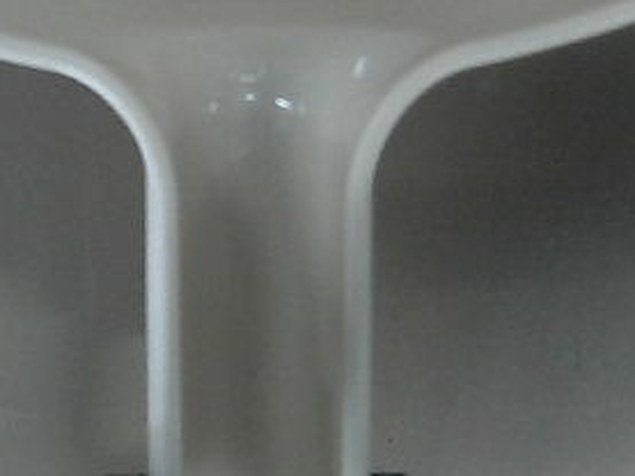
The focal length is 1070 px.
I'd like the distance from the camera to the point at (285, 271). Use a full sentence.
From where the picture was taken, the point at (285, 271) is about 16.5 centimeters away.
For this image, determine the depth of the point at (170, 392). Use a full sentence.
The photo places the point at (170, 392) at a depth of 15.4 centimeters.
At what distance from the camera does the point at (315, 143) appear? Tell me briefly.
The scene depth at the point at (315, 143) is 16.3 centimeters.
how far is the point at (413, 419) from the point at (170, 392) in real life
Use a full sentence.
The distance separating the point at (170, 392) and the point at (413, 419) is roughly 9.0 centimeters.
If I'm looking through this camera, how far away is the point at (388, 172)? Use a full sentence.
The point at (388, 172) lies at roughly 21.6 centimeters from the camera.
